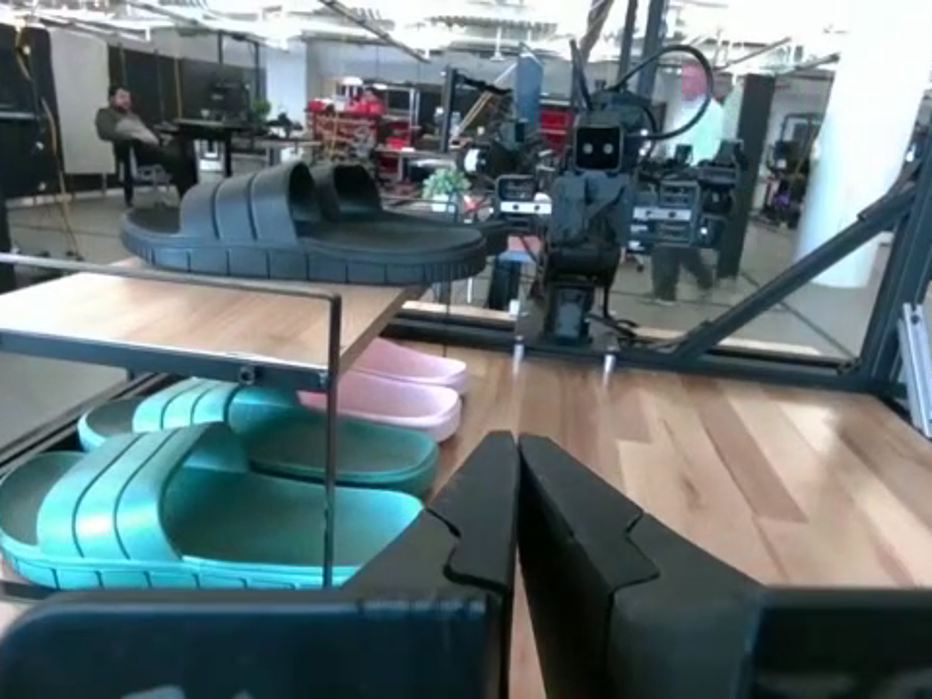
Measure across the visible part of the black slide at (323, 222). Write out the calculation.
True span: about 24.3 cm
Edges: (129, 213), (474, 229)
Span in pixels = sqrt((474 - 129)^2 + (229 - 213)^2) = 345 px
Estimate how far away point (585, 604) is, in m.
0.07
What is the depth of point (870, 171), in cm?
358.8
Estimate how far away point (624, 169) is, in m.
0.58
